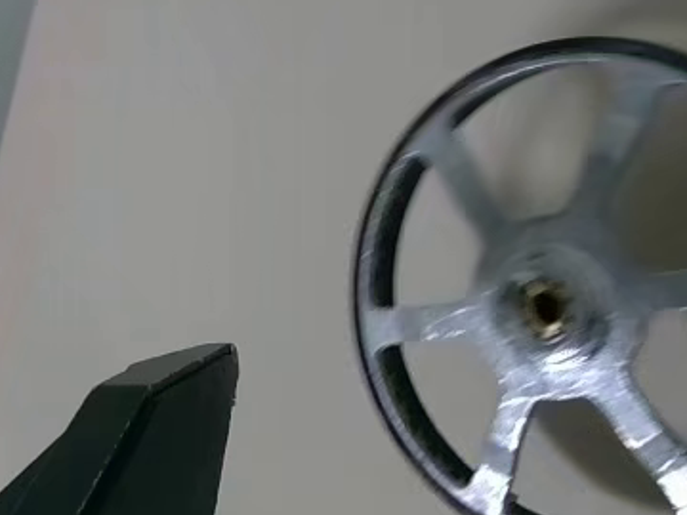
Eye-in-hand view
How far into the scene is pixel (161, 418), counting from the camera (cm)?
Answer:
8 centimetres
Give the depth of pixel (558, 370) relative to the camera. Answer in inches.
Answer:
4 inches
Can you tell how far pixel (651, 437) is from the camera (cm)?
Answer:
11 centimetres
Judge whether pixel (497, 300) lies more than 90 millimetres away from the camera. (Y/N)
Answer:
Y
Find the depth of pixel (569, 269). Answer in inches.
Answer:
4 inches
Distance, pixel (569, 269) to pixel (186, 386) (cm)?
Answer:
6 centimetres
